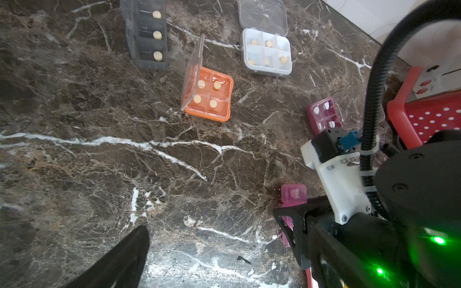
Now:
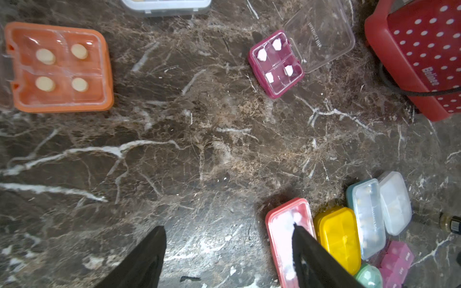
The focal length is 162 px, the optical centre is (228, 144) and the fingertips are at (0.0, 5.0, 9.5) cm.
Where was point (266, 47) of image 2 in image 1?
[319, 106]
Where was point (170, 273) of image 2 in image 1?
[232, 250]
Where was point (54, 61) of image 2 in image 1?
[204, 87]
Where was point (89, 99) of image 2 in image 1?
[215, 113]
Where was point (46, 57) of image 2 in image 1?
[201, 84]
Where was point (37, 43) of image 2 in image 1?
[199, 76]
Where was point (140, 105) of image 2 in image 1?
[238, 124]
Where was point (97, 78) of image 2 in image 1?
[223, 102]
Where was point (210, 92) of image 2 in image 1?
[279, 126]
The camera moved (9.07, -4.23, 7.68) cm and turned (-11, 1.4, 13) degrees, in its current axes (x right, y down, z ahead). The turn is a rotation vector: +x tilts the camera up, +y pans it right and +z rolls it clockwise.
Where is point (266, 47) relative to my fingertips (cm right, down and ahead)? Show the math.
In image 1: (319, 106)
Lens distortion: small
Without the rotation = (319, 106) rotated by (11, -1.4, -13) degrees = (306, 51)
Shift in x = 306 - 266 = 40 px
Pixels from centre = 306 - 228 = 78 px
Depth = (focal length * move right - pixels from centre * move ahead) / shift = (162 * 9.07 - 78 * 7.68) / 40 = (1469.34 - 599.04) / 40 = 870.3 / 40 = 21.8 cm
Right of the camera ≈ 5.2 cm
Down from the camera ≈ -12.2 cm
Offset = (right, down, depth) - fingertips = (5.2, -12.2, 21.8) - (0.0, 5.0, 9.5) = (5.2, -17.2, 12.3) cm
Between the fingers? no
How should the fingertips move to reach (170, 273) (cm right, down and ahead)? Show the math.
In image 1: (232, 250)
Lens distortion: small
Without the rotation = (232, 250) rotated by (11, -1.4, -13) degrees = (246, 207)
Shift in x = 246 - 170 = 76 px
Pixels from centre = 246 - 228 = 18 px
Depth = (focal length * move right - pixels from centre * move ahead) / shift = (162 * 9.07 - 18 * 7.68) / 76 = (1469.34 - 138.24) / 76 = 1331.1 / 76 = 17.5 cm
Right of the camera ≈ -6.3 cm
Down from the camera ≈ 13.2 cm
Offset = (right, down, depth) - fingertips = (-6.3, 13.2, 17.5) - (0.0, 5.0, 9.5) = (-6.3, 8.2, 8.0) cm
Between the fingers? no
